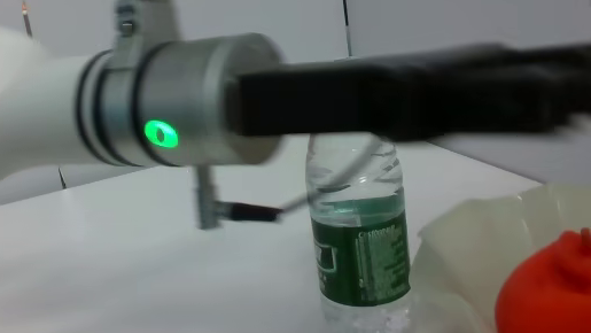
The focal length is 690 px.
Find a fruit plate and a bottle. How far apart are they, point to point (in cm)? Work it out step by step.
Fruit plate: at (472, 248), depth: about 46.5 cm
Bottle: at (357, 211), depth: about 41.7 cm
Offset across the image: about 8.9 cm
Depth offset = 46.5 - 41.7 = 4.8 cm
Distance = sqrt(offset across the image^2 + depth offset^2) = sqrt(8.9^2 + 4.8^2) = 10.1 cm
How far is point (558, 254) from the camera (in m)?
0.388
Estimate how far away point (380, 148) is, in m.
0.419
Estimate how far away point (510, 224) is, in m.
0.481
